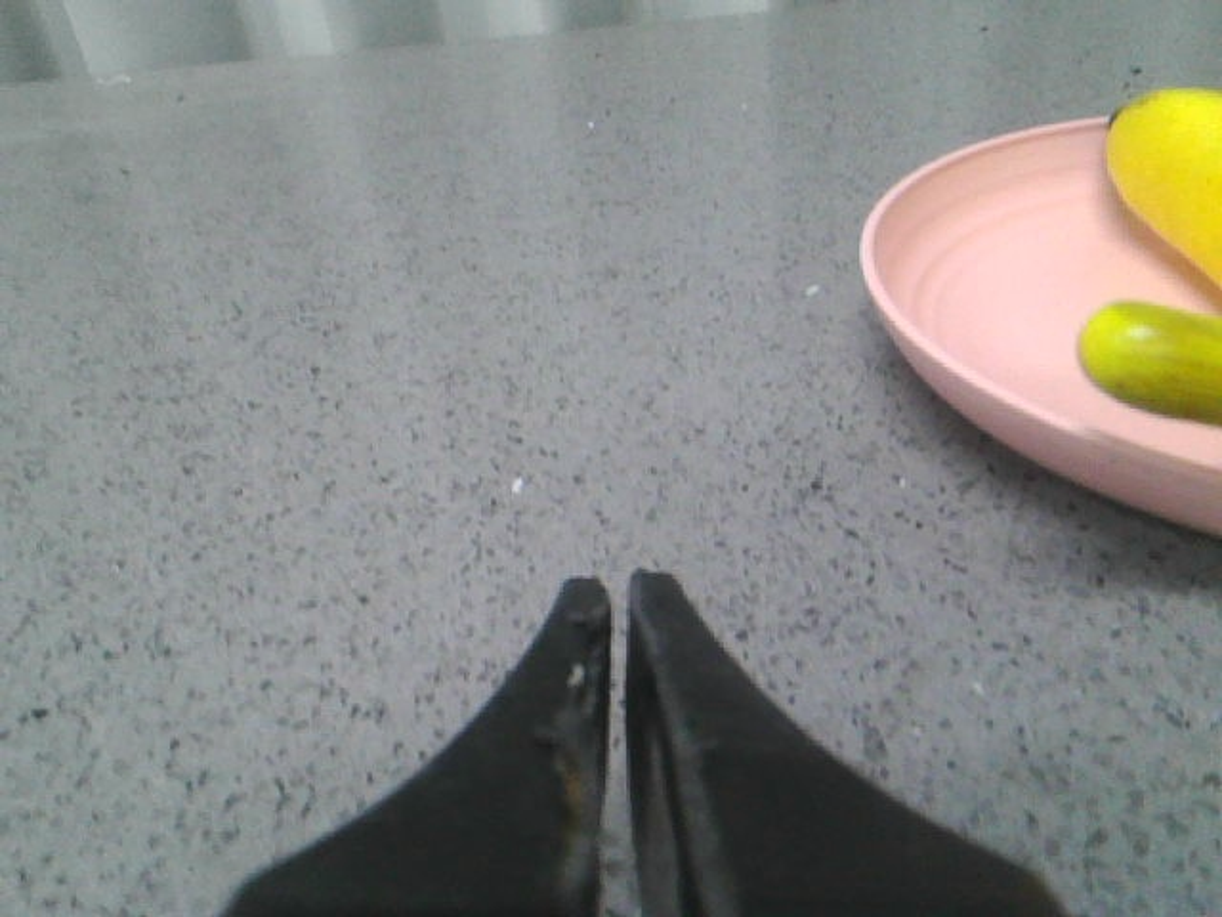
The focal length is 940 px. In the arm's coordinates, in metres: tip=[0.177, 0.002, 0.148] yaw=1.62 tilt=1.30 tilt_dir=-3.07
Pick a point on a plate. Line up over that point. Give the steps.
Plate: at (955, 268)
Where the gripper would land: (619, 872)
Offset right in the picture ≈ 0.098 m
Offset up in the picture ≈ 0.170 m
Picture right, in the arm's axes = (cos(yaw), sin(yaw)) = (cos(1.62), sin(1.62)) = (-0.049, 0.999)
Picture up, in the arm's axes = (-sin(yaw), cos(yaw)) = (-0.999, -0.049)
Move = offset right * picture right + offset up * picture up = 0.098 * (-0.049, 0.999) + 0.170 * (-0.999, -0.049) = (-0.175, 0.090) m
New position = tip + move = (0.177, 0.002) + (-0.175, 0.090) = (0.002, 0.092) m
Length of the move = sqrt((-0.175)^2 + 0.090^2) = 0.197 m
Lined up already (within 0.02 m)? 0.197 >= 0.02, so no
